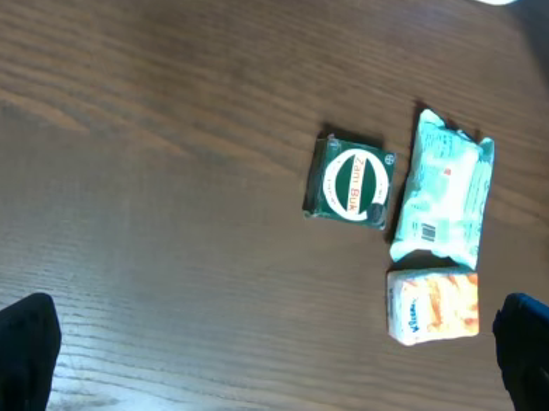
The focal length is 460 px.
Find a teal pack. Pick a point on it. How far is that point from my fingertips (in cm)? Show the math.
Where the fingertips would meet: pixel (269, 321), depth ≈ 9.5 cm
Teal pack: pixel (452, 163), depth ≈ 37.6 cm
Ahead = object depth - fingertip depth = 37.6 - 9.5 = 28.1 cm
Right of the fingertips ≈ 14.9 cm
Down from the fingertips ≈ -3.1 cm
Distance = sqrt(ahead^2 + right^2 + down^2) = sqrt(28.1^2 + 14.9^2 + (-3.1)^2) = 32.0 cm
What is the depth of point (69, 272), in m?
0.322
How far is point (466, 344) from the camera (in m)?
0.410
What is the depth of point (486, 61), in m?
0.431
